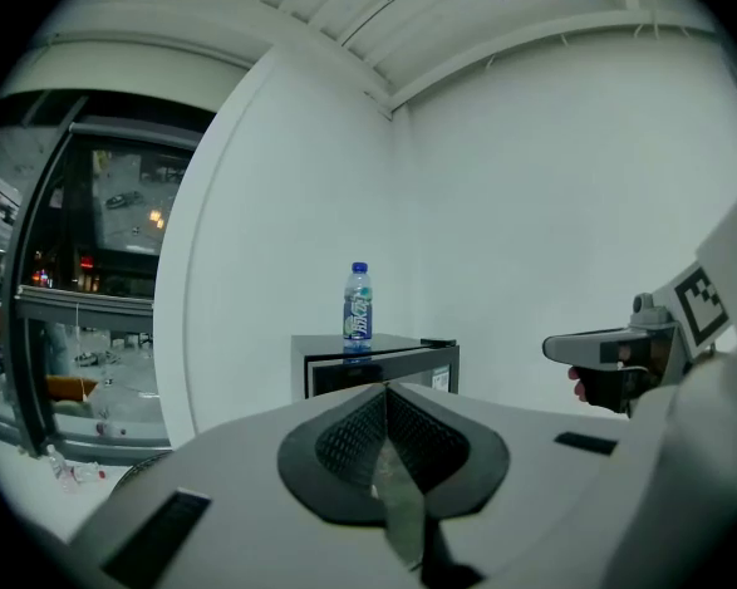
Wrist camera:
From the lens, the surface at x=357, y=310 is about 44 centimetres away.
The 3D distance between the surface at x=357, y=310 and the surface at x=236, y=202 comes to 58 centimetres.
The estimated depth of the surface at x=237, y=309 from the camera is 56 centimetres.
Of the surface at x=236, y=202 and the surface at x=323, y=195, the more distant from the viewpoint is the surface at x=323, y=195.
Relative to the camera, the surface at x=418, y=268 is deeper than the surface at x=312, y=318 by 27 centimetres.
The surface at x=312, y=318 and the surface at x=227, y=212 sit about 49 centimetres from each other.
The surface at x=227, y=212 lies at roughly 54 centimetres from the camera.
